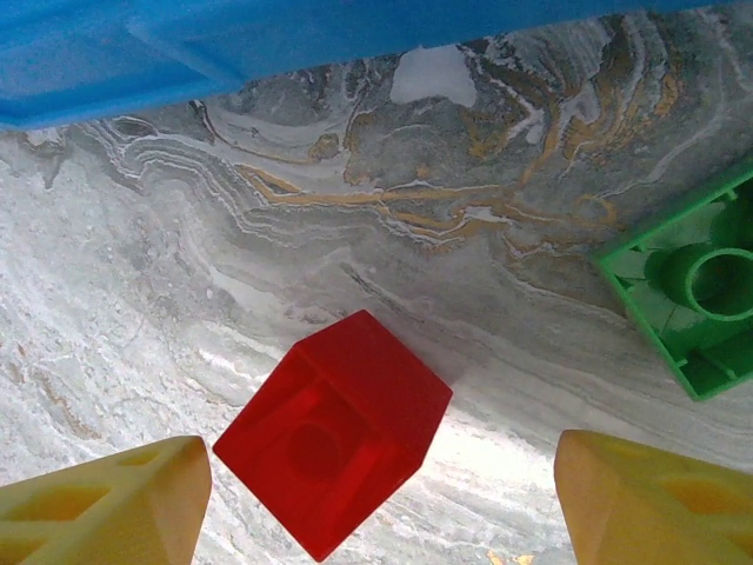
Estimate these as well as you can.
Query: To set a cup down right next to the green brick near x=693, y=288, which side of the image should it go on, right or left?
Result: right
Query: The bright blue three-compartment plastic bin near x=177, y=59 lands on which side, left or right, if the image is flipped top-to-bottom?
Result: left
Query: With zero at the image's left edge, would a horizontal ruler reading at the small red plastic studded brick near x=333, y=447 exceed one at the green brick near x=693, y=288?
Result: no
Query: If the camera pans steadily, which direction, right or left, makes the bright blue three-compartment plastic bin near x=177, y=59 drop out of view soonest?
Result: right
